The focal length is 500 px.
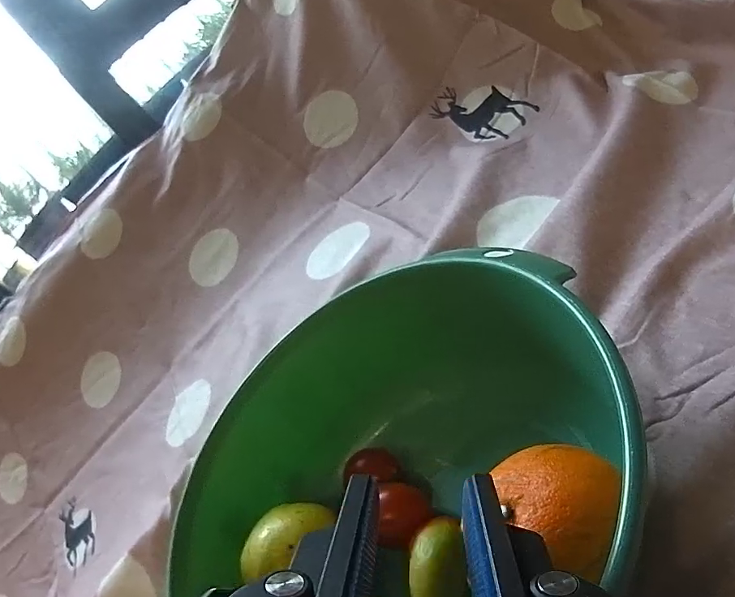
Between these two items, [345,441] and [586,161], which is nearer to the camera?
[345,441]

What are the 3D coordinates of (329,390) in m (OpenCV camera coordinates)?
(-0.019, 0.046, 0.251)

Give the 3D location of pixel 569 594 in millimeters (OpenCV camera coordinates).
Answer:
(32, 47, 65)

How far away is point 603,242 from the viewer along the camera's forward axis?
10.25 inches

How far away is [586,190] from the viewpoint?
28.5 centimetres

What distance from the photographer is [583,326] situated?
0.14 meters

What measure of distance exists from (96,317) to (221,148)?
0.26 meters

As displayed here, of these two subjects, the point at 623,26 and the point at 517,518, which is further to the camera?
the point at 623,26

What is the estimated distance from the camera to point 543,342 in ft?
0.61

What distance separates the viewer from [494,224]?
0.34 metres

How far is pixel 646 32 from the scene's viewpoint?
0.40 metres

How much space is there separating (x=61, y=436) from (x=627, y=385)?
0.61 m

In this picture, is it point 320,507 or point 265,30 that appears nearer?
point 320,507

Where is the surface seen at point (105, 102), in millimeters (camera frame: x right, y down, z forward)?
(-663, -504, 1066)

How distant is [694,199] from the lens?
0.823ft

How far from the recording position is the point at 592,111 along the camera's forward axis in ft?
1.25

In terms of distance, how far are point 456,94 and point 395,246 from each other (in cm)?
20.1

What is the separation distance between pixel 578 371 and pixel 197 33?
1.39 m

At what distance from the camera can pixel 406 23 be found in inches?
18.75

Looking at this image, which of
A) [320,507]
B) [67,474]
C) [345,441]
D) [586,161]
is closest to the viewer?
[320,507]

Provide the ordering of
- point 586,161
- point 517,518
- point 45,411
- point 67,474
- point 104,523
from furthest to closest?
1. point 45,411
2. point 67,474
3. point 104,523
4. point 586,161
5. point 517,518

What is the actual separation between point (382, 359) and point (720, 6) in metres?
0.43

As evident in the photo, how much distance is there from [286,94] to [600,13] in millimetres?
365
